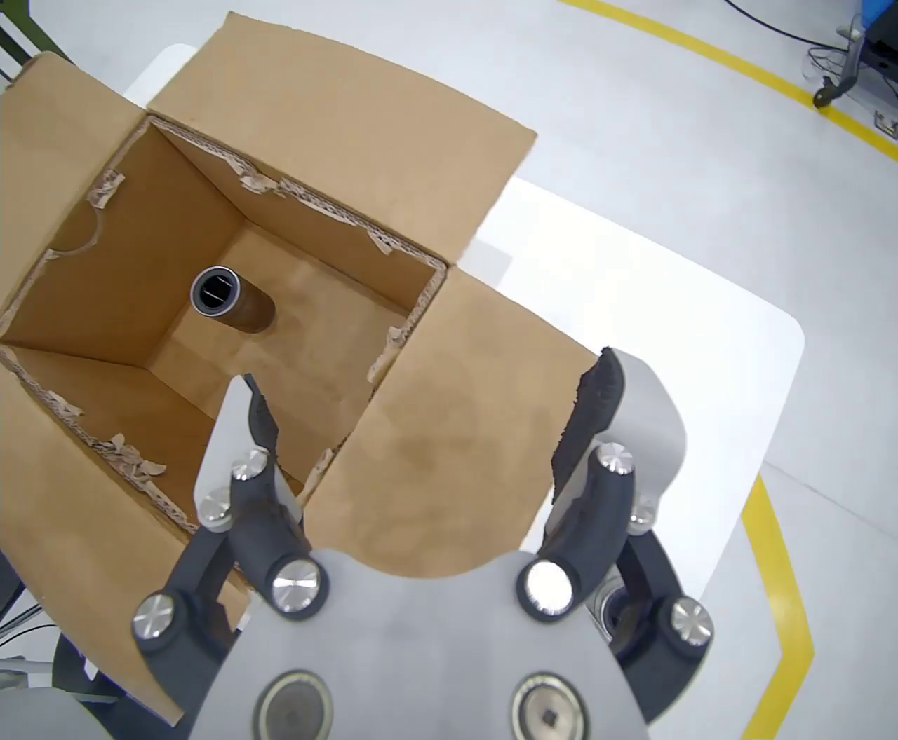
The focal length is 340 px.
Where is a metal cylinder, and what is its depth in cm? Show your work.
Position in the image: (222, 296)
Edges: (224, 323), (243, 277)
Apparent size = sqrt((243 - 224)**2 + (323 - 277)**2) = 50 px
True size ~ 4.8 cm
Depth = focal length * true size / apparent size = 340 * 4.8 / 50 = 32.6 cm
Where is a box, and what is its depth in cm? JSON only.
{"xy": [304, 162], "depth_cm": 23.6}
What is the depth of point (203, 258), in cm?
38.7
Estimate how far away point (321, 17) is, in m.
1.217
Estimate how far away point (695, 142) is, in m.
1.042
